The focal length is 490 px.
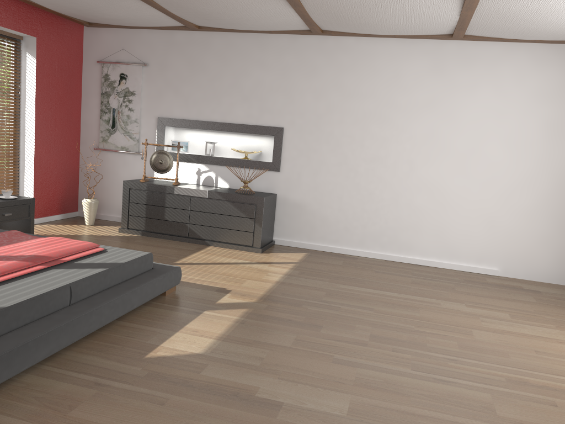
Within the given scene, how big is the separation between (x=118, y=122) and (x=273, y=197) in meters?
2.26

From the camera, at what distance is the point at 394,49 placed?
17.2ft

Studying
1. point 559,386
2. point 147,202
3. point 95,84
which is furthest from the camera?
point 95,84

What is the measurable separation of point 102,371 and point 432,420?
5.24 feet

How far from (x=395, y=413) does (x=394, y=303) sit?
5.66ft

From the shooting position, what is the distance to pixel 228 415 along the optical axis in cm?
214

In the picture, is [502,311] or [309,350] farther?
[502,311]

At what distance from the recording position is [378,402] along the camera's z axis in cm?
237

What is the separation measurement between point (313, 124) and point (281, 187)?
0.81 meters

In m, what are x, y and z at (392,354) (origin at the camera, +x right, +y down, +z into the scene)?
(0.66, 0.86, 2.94)

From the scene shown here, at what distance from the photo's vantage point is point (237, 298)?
3.72 m

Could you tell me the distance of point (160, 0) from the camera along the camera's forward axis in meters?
4.43

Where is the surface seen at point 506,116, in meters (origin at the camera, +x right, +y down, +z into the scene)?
(2.31, -0.98, 5.03)

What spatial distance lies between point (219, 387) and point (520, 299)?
3.17 metres

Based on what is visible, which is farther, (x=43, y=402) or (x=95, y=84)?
(x=95, y=84)

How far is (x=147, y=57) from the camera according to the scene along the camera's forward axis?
5969 millimetres

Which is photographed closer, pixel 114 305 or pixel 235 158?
pixel 114 305

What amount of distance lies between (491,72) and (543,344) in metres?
2.91

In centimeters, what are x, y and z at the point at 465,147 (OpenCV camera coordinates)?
(194, -68, 517)

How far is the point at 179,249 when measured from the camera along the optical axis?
510cm

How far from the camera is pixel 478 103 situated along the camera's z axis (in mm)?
5091

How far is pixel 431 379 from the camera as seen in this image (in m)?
2.66

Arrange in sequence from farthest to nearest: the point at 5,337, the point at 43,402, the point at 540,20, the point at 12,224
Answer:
the point at 12,224 > the point at 540,20 > the point at 5,337 > the point at 43,402
